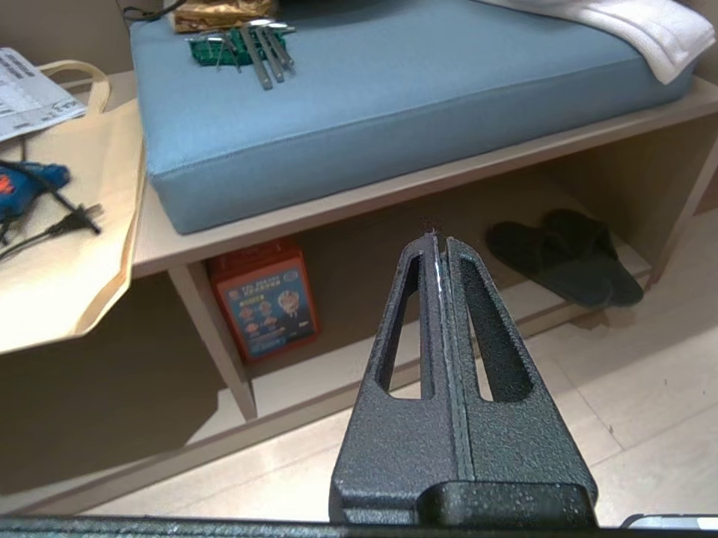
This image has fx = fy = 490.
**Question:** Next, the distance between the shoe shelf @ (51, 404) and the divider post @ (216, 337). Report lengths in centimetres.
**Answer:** 39 cm

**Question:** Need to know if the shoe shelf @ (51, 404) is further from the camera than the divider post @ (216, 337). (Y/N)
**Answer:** Y

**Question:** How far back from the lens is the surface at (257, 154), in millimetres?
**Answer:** 510 mm

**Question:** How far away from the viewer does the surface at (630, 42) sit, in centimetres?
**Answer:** 60 cm

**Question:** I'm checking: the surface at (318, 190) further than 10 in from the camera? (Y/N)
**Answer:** Y

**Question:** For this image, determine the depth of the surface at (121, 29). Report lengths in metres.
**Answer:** 0.83 m

